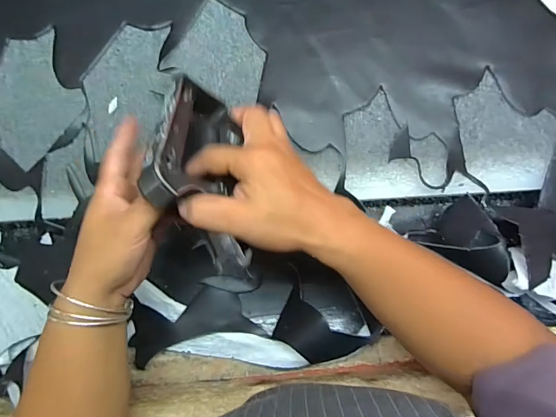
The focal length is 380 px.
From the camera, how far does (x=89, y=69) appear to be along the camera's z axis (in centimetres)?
42.0

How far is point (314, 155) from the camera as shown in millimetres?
410

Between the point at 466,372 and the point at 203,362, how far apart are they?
0.26 metres

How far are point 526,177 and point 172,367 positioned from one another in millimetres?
429

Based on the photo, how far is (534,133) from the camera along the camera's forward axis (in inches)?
15.96

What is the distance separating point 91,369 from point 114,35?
33.9 centimetres

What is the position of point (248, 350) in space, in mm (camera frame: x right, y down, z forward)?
(-31, 153, 416)

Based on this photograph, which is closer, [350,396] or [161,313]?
[350,396]

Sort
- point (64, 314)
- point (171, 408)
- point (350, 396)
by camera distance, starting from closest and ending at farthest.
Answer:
point (350, 396)
point (64, 314)
point (171, 408)

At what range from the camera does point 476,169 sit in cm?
40.5

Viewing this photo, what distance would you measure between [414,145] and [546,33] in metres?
0.18

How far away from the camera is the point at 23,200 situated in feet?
1.35

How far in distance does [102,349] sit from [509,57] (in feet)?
1.59

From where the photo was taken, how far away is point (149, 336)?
413mm

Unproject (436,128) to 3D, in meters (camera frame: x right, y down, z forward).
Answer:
(0.168, -0.085, 0.408)

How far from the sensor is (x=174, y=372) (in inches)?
16.61

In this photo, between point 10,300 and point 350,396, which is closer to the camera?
point 350,396

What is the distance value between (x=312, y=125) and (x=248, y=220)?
0.17 m

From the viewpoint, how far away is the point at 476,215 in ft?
1.29

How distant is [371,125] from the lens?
0.41 meters

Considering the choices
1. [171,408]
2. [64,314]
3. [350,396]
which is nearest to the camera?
[350,396]

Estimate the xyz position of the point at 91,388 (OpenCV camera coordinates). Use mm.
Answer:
(-150, 144, 309)

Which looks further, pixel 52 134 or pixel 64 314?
pixel 52 134
